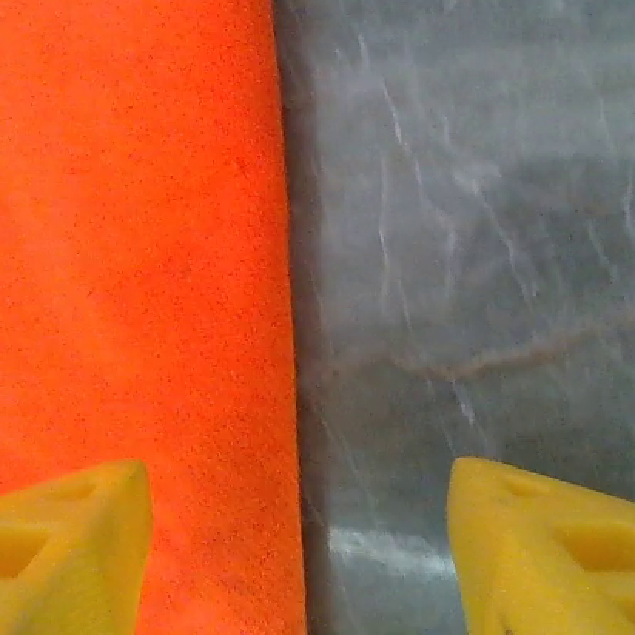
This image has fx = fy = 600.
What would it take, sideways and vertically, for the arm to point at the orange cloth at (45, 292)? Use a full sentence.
The alignment correction needed for the orange cloth in the tool frame is 2.3 inches to the left and 0.2 inches up.
